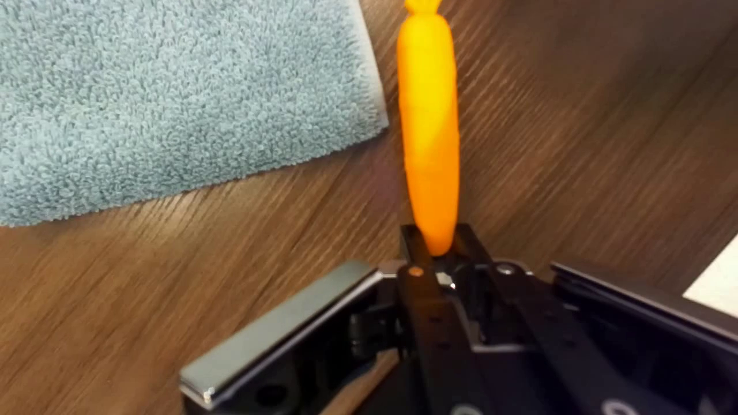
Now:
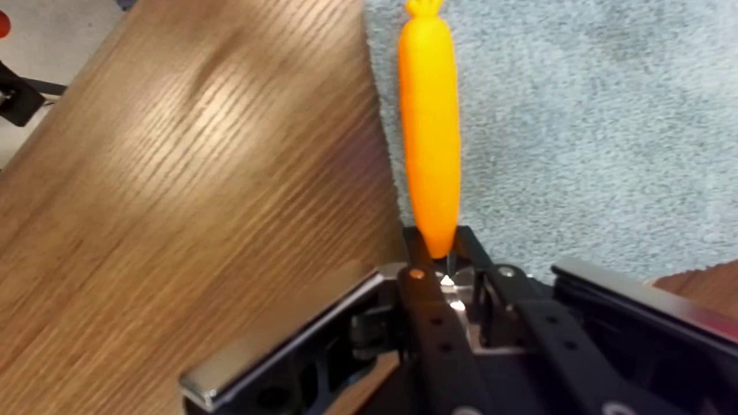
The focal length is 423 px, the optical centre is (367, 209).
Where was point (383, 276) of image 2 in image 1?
on the gripper
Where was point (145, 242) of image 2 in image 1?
out of view
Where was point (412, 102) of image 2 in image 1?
moved
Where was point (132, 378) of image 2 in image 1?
out of view
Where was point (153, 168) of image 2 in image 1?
out of view
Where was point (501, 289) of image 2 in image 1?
on the gripper
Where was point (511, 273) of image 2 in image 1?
on the gripper
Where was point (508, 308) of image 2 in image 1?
on the gripper
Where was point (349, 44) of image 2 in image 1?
out of view
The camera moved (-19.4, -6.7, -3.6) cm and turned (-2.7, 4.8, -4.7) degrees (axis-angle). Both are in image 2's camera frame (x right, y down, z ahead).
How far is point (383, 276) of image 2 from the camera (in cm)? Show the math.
Match in image 1: it moves with the camera, so can't triangulate
Depth by eye: about 12.3 cm
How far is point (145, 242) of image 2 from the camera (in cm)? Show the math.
Match in image 1: out of view, so can't triangulate
Depth by eye: about 20.4 cm
